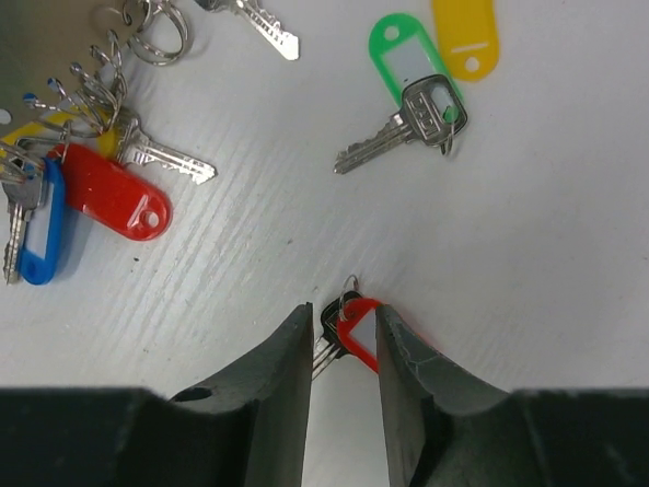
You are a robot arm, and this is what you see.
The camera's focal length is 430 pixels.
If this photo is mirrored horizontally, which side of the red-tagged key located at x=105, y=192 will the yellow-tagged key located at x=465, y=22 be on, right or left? Left
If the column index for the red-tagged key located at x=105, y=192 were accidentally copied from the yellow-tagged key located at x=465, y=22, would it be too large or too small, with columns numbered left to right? Too large
